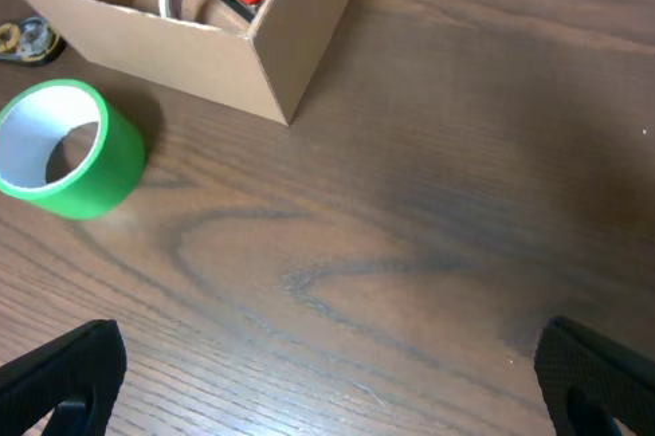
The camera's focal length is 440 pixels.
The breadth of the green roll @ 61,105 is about 9.8 centimetres.
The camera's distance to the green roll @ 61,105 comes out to 31.6 centimetres.
